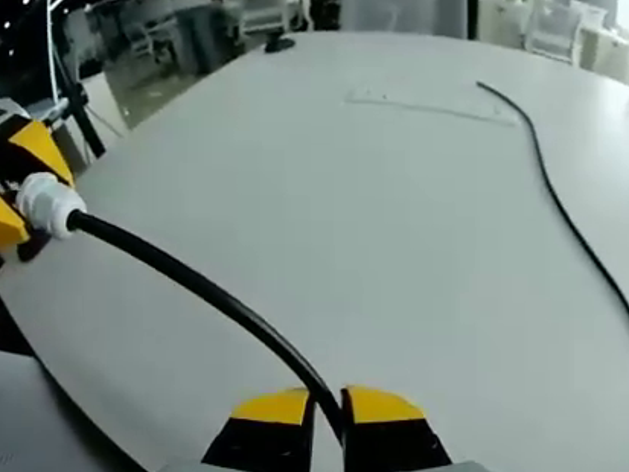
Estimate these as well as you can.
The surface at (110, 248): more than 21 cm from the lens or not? Yes.
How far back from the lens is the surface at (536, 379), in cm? 18.2
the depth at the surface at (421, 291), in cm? 25.6
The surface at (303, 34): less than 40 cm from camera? No.
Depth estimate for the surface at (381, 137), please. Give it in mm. 428
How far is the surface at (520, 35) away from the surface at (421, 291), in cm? 319.2
